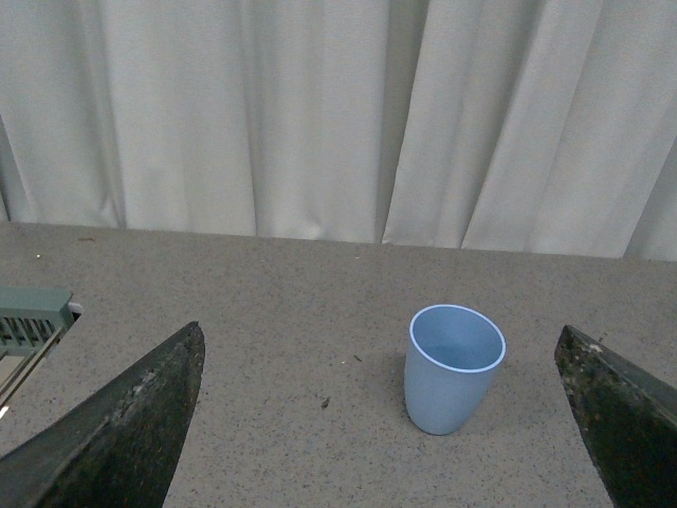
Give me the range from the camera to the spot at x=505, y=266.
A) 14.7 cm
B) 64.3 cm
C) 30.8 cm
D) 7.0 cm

B

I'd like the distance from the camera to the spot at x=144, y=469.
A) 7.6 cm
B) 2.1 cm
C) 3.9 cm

A

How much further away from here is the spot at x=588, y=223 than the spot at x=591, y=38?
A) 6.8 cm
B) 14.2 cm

B

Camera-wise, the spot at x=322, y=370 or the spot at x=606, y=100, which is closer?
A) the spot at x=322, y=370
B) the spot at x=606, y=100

A

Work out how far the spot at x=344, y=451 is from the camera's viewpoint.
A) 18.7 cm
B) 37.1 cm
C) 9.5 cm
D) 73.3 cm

B

